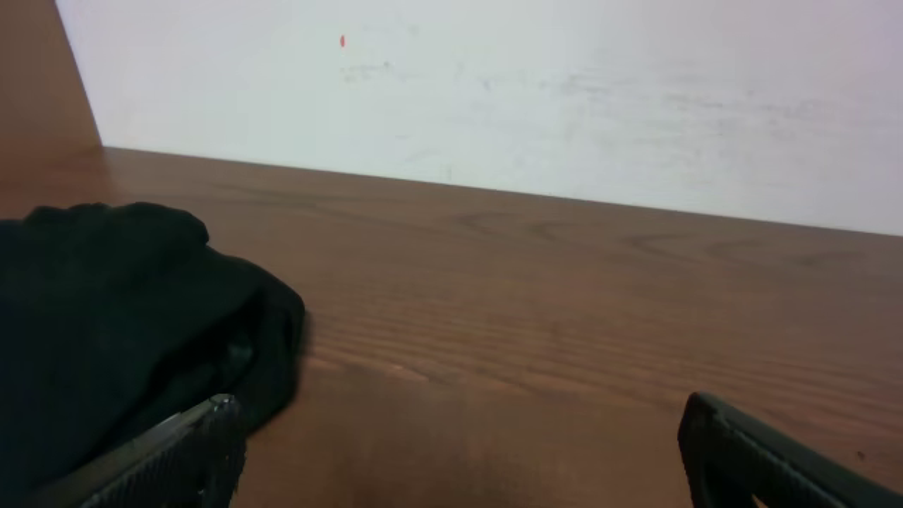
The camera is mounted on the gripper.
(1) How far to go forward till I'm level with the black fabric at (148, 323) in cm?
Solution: Looks like 10.6 cm.
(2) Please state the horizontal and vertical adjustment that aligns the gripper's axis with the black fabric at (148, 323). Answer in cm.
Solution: It's 14.3 cm to the left and 5.0 cm down.
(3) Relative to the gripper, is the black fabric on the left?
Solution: yes
